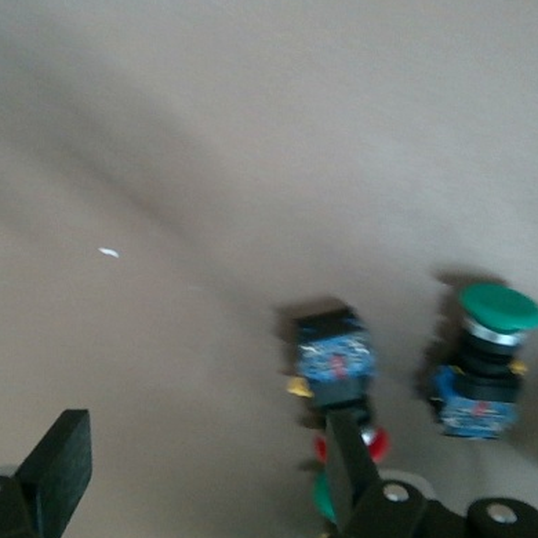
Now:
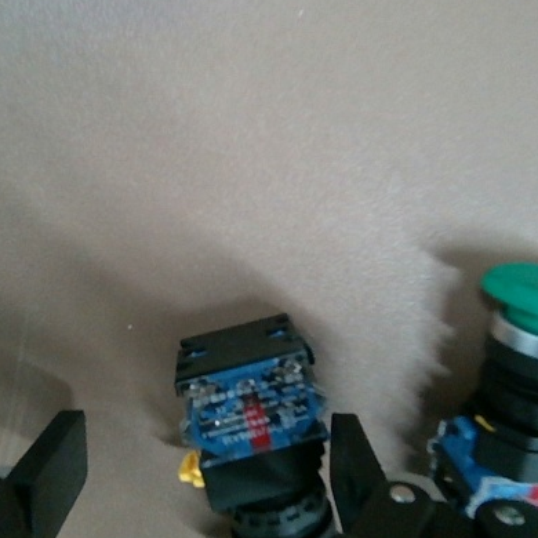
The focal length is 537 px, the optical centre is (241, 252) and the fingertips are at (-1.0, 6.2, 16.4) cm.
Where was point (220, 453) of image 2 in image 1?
[319, 379]
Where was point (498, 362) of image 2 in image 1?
[465, 340]
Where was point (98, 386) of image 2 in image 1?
[248, 345]
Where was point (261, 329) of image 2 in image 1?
[339, 317]
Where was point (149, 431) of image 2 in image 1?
[274, 367]
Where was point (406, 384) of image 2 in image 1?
[418, 346]
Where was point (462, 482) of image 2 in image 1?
[442, 399]
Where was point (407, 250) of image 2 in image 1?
[421, 275]
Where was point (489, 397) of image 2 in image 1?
[461, 356]
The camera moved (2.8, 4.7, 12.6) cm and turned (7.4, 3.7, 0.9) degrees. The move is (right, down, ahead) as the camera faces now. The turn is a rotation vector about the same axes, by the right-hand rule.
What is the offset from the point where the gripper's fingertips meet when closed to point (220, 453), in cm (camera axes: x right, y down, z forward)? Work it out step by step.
Match in image 1: (319, 379)
Lens distortion: small
With the camera's turn undone = (319, 379) rotated by (-7.4, -3.7, -0.9) degrees = (289, 453)
Parallax in x = 289 - 220 = 69 px
Pixels from centre = 289 - 241 = 48 px
Depth = (focal length * move right - pixels from centre * move ahead) / parallax = (537 * 2.8 - 48 * 12.6) / 69 = (1503.6 - 604.8) / 69 = 898.8 / 69 = 13.0 cm
Right of the camera = (x - centre x) * depth / focal length = (220 - 241) * 13.0 / 537 = -0.5 cm
Down from the camera = (y - centre y) * depth / focal length = (453 - 252) * 13.0 / 537 = 4.9 cm
Offset = (right, down, depth) - fingertips = (-0.5, 4.9, 13.0) - (-1.0, 6.2, 16.4) = (0.5, -1.3, -3.4) cm
Is that point where the fingertips would close? maybe
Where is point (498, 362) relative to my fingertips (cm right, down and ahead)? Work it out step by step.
Match in image 1: (465, 340)
Lens distortion: small
With the camera's turn undone = (465, 340) rotated by (-7.4, -3.7, -0.9) degrees = (433, 407)
Parallax in x = 433 - 498 = -65 px
Pixels from centre = 433 - 241 = 192 px
Depth = (focal length * move right - pixels from centre * move ahead) / parallax = (537 * 2.8 - 192 * 12.6) / (-65) = (1503.6 - 2419.2) / (-65) = -915.6 / (-65) = 14.1 cm
Right of the camera = (x - centre x) * depth / focal length = (498 - 241) * 14.1 / 537 = 6.7 cm
Down from the camera = (y - centre y) * depth / focal length = (362 - 252) * 14.1 / 537 = 2.9 cm
Offset = (right, down, depth) - fingertips = (6.7, 2.9, 14.1) - (-1.0, 6.2, 16.4) = (7.7, -3.3, -2.3) cm
Is that point where the fingertips would close? no
